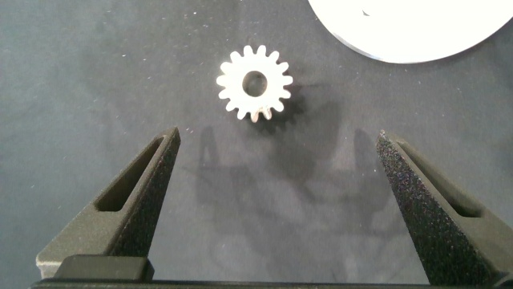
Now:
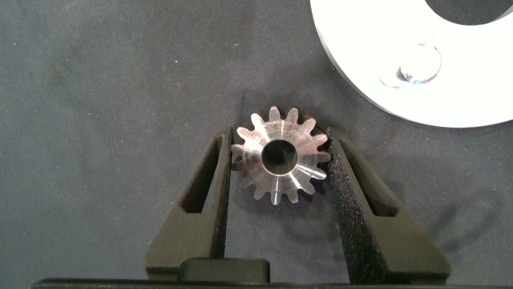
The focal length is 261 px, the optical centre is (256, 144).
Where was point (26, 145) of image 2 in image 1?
[72, 82]
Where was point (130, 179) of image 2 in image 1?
[155, 109]
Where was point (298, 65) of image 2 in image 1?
[289, 15]
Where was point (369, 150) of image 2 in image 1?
[344, 83]
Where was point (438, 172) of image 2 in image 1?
[399, 101]
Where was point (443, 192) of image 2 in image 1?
[404, 118]
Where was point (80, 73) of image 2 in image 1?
[120, 22]
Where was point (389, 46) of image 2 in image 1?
out of view
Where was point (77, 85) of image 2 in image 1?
[117, 32]
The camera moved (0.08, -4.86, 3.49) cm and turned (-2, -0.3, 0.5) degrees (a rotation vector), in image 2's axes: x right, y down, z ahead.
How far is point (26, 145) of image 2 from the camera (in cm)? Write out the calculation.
Match in image 1: (72, 82)
Lens distortion: small
With the camera's turn undone = (72, 82) rotated by (2, 0.3, -0.5) degrees = (72, 74)
Parallax in y = 74 − 145 = -71 px
Pixels from centre = 74 − 144 = -70 px
Depth = (focal length × move down − pixels from centre × move ahead) ÷ parallax = (261 × (-4.86) − (-70) × 3.49) ÷ (-71) = (-1268.46 − (-244.3)) ÷ (-71) = -1024.16 ÷ (-71) = 14.4 cm
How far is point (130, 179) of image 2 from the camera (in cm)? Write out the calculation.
Match in image 1: (155, 109)
Lens distortion: small
With the camera's turn undone = (155, 109) rotated by (2, 0.3, -0.5) degrees = (156, 101)
Parallax in y = 101 − 179 = -78 px
Pixels from centre = 101 − 144 = -43 px
Depth = (focal length × move down − pixels from centre × move ahead) ÷ parallax = (261 × (-4.86) − (-43) × 3.49) ÷ (-78) = (-1268.46 − (-150.07)) ÷ (-78) = -1118.39 ÷ (-78) = 14.3 cm
